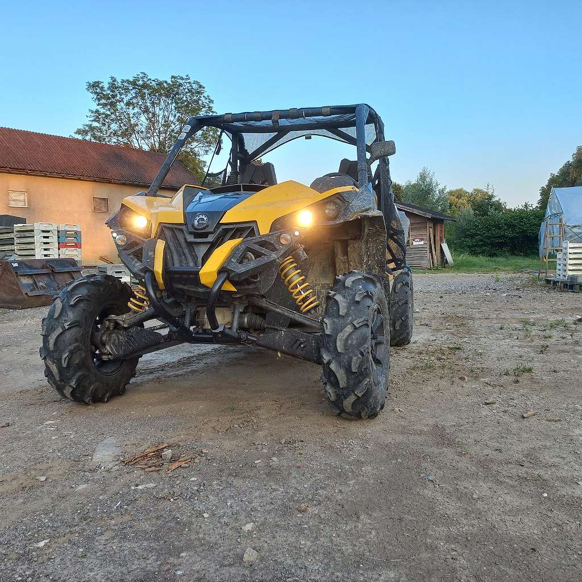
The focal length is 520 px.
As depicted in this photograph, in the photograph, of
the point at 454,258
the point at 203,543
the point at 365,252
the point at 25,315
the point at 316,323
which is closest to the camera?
the point at 203,543

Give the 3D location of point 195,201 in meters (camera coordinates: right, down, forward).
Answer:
(-0.72, -0.68, 3.91)

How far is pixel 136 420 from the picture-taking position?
3703mm

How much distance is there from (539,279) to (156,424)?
16385mm

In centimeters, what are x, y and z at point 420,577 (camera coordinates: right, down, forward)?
(48, 107, 193)

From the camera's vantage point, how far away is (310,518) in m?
2.35

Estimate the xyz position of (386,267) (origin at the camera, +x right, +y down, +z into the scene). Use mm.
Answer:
(874, -211, 4754)

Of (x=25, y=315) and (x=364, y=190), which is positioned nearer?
(x=364, y=190)

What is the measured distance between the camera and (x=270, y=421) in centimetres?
364

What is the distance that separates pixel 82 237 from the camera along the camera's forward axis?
22.5m

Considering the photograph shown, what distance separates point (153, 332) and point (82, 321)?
51cm

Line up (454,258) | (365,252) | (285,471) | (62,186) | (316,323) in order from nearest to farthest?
1. (285,471)
2. (316,323)
3. (365,252)
4. (62,186)
5. (454,258)

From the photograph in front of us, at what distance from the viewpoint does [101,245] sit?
23.2 metres

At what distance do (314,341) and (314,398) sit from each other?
804 millimetres

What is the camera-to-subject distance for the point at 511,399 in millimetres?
4082

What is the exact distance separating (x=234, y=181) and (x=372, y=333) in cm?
273

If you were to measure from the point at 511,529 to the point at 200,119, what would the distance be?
4123 mm

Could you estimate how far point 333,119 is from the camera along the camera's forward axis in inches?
199

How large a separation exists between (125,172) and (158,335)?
22.6 m

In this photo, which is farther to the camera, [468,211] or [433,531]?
[468,211]

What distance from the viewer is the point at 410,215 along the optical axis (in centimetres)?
2872

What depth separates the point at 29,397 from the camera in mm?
4410

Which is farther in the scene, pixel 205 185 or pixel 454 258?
pixel 454 258
